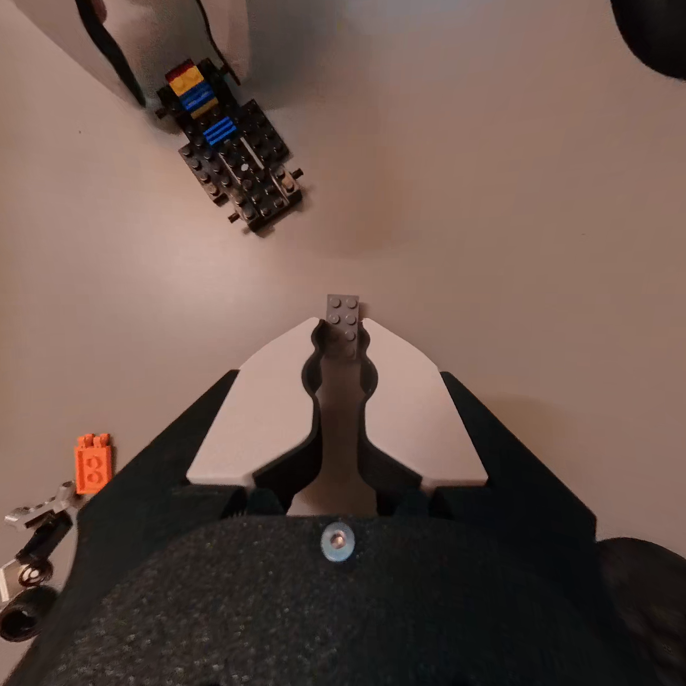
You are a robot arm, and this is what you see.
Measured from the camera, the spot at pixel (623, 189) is 153 mm away.
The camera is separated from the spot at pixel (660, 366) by 152 mm.
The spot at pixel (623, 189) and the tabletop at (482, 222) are 76 mm apart.
